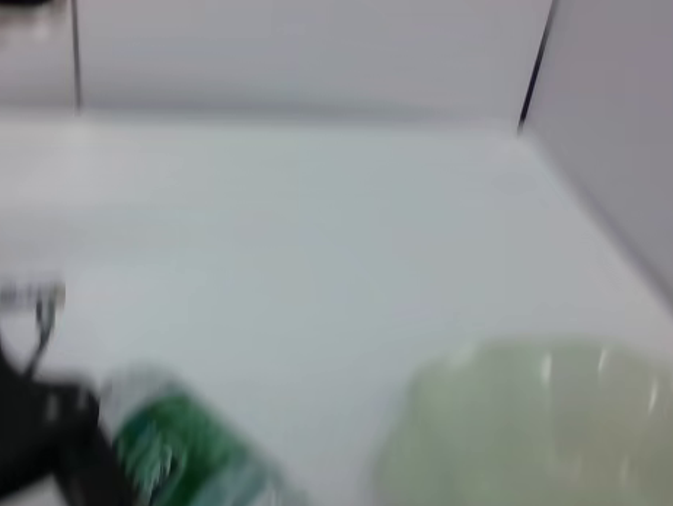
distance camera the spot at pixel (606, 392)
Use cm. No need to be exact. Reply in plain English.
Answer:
By my estimate, the spot at pixel (606, 392) is 48 cm from the camera.
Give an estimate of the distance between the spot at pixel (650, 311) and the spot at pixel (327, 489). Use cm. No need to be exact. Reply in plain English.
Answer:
distance from the spot at pixel (650, 311) to the spot at pixel (327, 489) is roughly 29 cm
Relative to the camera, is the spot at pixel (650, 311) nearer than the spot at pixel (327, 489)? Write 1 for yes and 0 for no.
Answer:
0
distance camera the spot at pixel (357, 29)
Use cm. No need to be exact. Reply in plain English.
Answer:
From the lens, the spot at pixel (357, 29) is about 78 cm away.
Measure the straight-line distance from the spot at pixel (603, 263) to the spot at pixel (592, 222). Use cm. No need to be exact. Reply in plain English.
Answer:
Going straight from the spot at pixel (603, 263) to the spot at pixel (592, 222) covers 6 cm.
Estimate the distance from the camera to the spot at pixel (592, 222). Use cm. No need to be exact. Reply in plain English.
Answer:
The distance from the camera to the spot at pixel (592, 222) is 72 cm.
